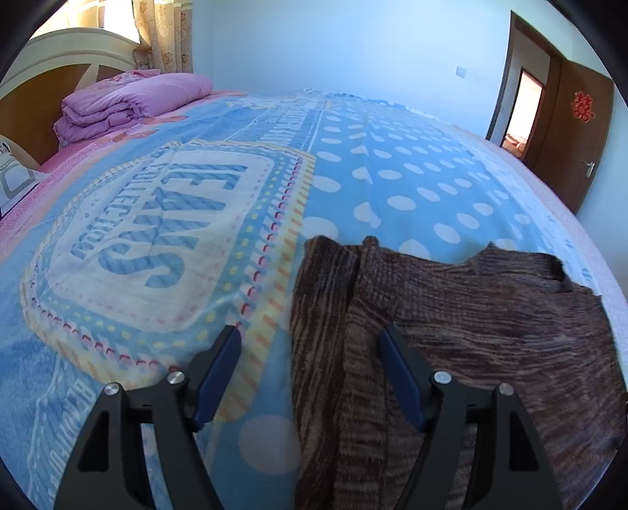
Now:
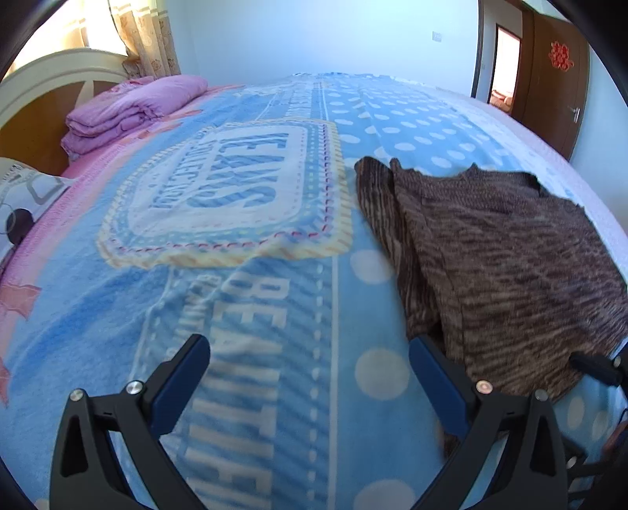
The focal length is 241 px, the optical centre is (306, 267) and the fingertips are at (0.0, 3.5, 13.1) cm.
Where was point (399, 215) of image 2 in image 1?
[340, 369]
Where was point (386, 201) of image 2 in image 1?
[332, 331]
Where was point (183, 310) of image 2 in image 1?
[63, 416]
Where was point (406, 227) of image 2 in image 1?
[340, 399]
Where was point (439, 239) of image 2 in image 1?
[394, 418]
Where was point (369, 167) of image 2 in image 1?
[320, 259]
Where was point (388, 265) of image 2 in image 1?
[295, 452]
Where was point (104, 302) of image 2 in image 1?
[13, 364]
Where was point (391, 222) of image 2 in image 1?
[326, 378]
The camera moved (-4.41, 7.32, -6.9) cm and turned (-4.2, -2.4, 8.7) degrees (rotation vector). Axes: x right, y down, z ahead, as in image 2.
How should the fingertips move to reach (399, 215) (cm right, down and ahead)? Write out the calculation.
Match in image 1: (340, 369)
Lens distortion: small
With the camera's turn undone = (340, 369) rotated by (4.2, 2.4, -8.7) degrees = (363, 343)
Disparity in y = 343 - 215 = 128 px
Pixels from centre = 343 - 267 = 76 px
Depth = (focal length * move down - pixels from centre * move ahead) / disparity = (241 * 7.32 - 76 * (-6.9)) / 128 = (1764.12 - (-524.4)) / 128 = 2288.52 / 128 = 17.9 cm
Right of the camera ~ 7.4 cm
Down from the camera ~ -4.1 cm
Offset = (right, down, depth) - fingertips = (7.4, -4.1, 17.9) - (0.0, 3.5, 13.1) = (7.4, -7.6, 4.8) cm
Is that point where the fingertips would close? no
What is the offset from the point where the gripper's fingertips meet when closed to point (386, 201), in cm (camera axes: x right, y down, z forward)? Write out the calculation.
Match in image 1: (332, 331)
Lens distortion: small
With the camera's turn undone = (332, 331) rotated by (4.2, 2.4, -8.7) degrees = (350, 307)
Disparity in y = 307 - 201 = 106 px
Pixels from centre = 307 - 267 = 40 px
Depth = (focal length * move down - pixels from centre * move ahead) / disparity = (241 * 7.32 - 40 * (-6.9)) / 106 = (1764.12 - (-276)) / 106 = 2040.12 / 106 = 19.2 cm
Right of the camera ~ 6.8 cm
Down from the camera ~ -5.6 cm
Offset = (right, down, depth) - fingertips = (6.8, -5.6, 19.2) - (0.0, 3.5, 13.1) = (6.8, -9.1, 6.1) cm
Is that point where the fingertips would close? no
